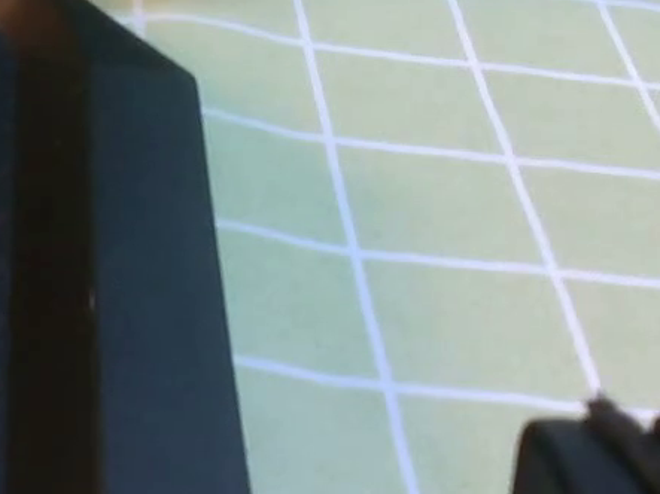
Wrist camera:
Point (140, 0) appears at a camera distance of thirty-seven centimetres.
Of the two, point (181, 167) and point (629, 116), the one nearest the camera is point (181, 167).
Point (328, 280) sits thirty-one centimetres from the camera.
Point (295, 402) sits twenty-eight centimetres from the camera.
